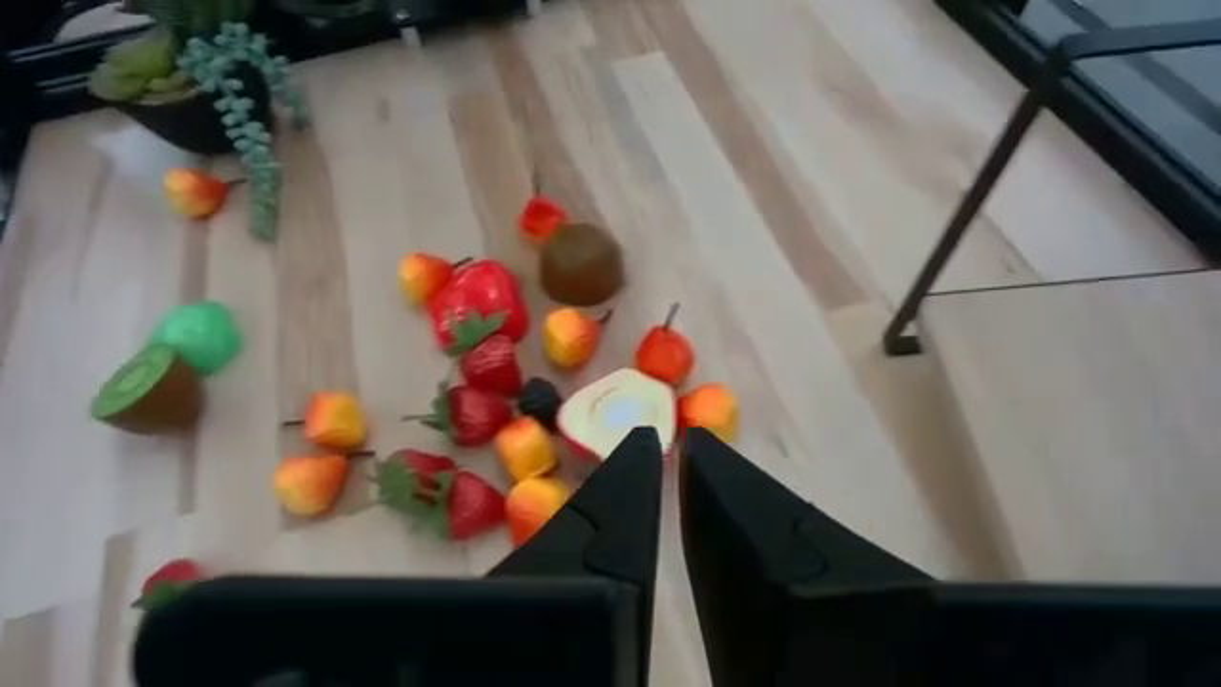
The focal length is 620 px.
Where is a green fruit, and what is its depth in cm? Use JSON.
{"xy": [197, 331], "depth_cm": 35.3}
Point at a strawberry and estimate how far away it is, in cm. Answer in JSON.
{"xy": [472, 411], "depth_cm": 30.9}
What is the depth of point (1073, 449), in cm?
25.7
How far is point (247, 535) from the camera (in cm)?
30.8
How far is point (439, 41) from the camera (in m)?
0.517
